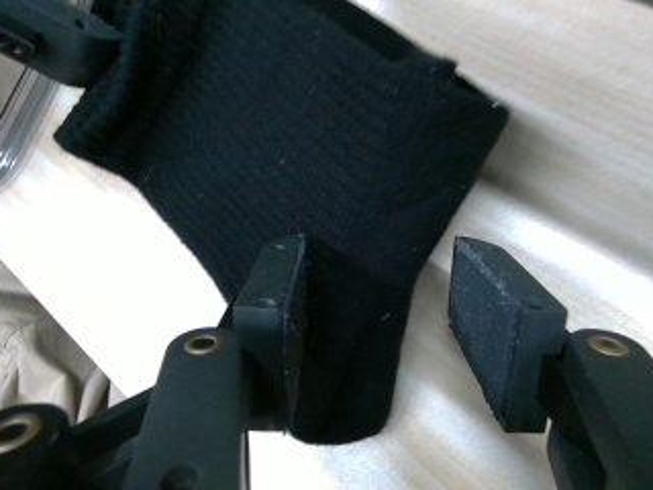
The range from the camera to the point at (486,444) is 10.9 cm.
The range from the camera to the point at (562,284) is 10.8 cm.
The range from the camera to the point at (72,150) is 14.6 cm.
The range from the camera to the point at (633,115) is 10.8 cm.
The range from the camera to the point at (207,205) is 12.9 cm.
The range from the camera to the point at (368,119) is 9.6 cm.
